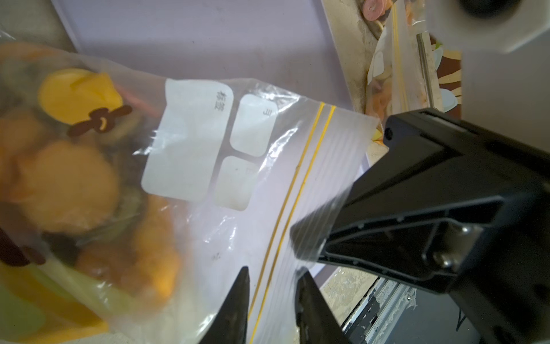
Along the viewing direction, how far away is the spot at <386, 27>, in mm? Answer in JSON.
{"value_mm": 248}
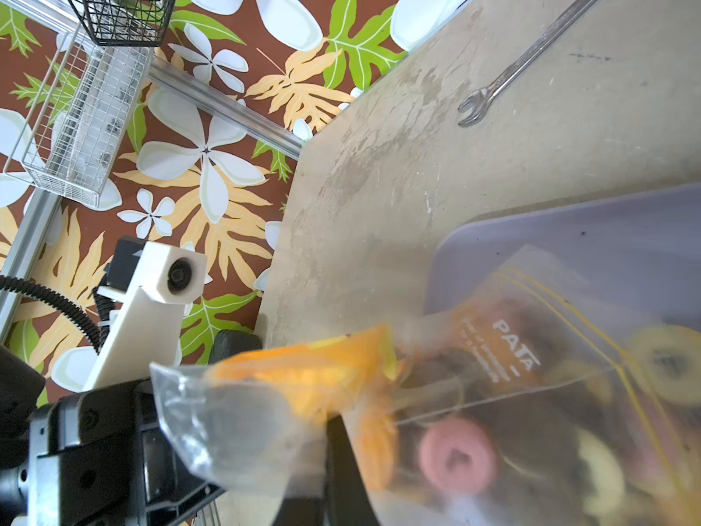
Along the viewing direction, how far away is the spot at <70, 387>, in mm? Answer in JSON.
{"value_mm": 478}
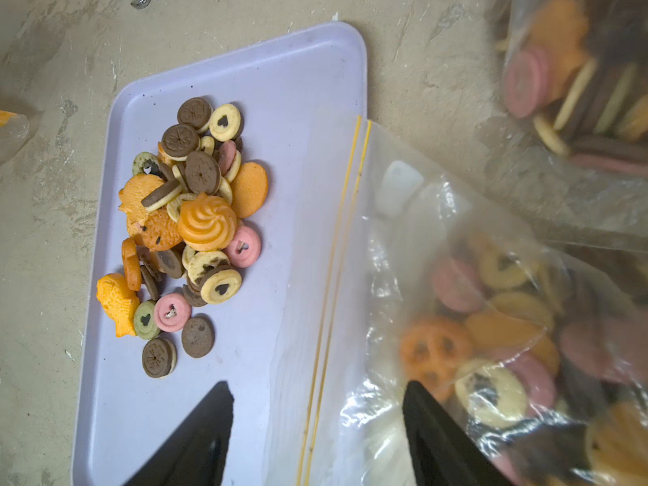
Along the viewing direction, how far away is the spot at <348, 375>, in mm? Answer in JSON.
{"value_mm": 182}
